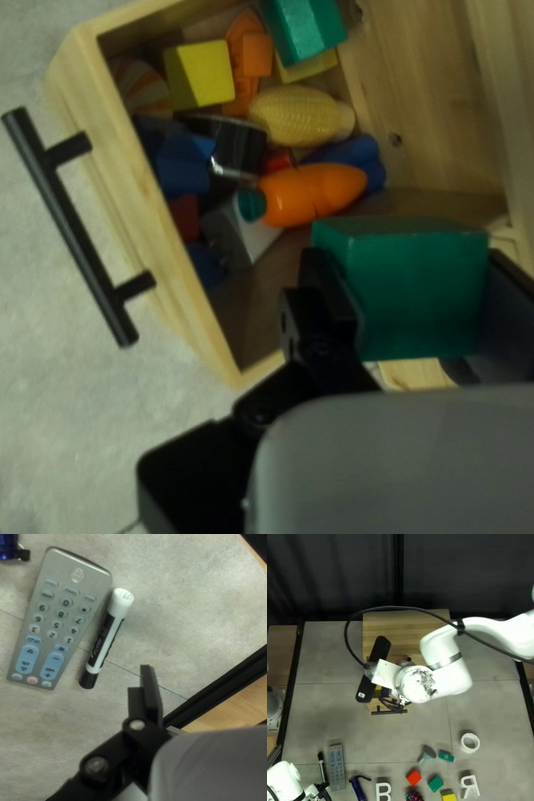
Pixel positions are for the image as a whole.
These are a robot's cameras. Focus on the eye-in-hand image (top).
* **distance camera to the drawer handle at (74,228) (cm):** 25
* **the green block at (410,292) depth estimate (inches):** 6
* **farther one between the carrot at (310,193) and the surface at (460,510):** carrot at (310,193)
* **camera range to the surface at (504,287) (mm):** 145
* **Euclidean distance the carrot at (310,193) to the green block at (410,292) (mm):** 173
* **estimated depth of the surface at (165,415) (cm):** 37
